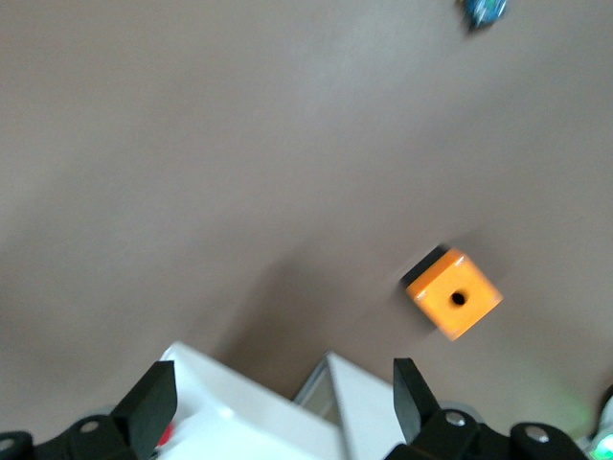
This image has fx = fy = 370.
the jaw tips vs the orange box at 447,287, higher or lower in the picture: Lower.
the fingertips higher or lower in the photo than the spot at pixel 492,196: Lower.
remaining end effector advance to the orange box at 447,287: 0.26m.
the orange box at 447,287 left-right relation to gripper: Right.
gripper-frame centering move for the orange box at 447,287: Right by 0.18m, then down by 0.04m.
